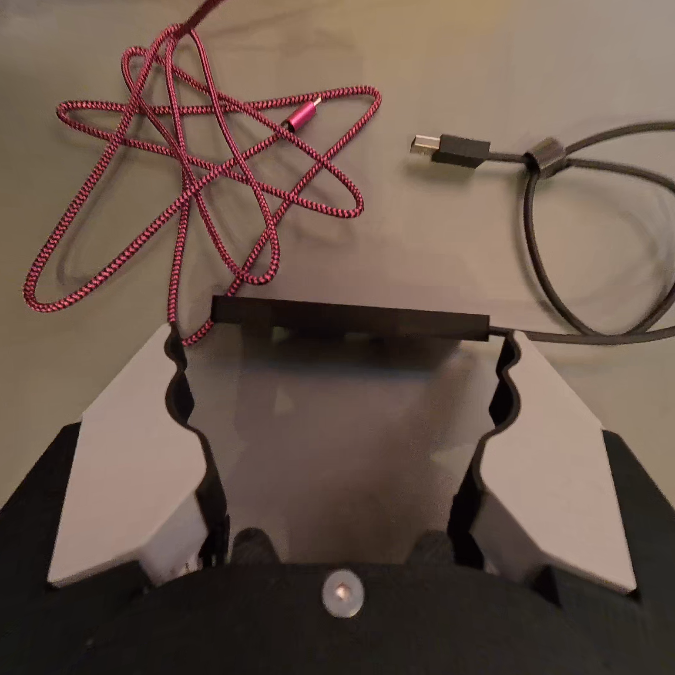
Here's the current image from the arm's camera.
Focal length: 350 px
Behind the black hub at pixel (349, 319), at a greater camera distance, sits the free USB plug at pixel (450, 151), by 41 millimetres.
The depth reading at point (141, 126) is 195 millimetres.
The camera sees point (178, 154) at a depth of 181 millimetres.
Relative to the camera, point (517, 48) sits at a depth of 210 millimetres.
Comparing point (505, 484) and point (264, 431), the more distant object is point (264, 431).
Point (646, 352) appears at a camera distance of 162 millimetres.
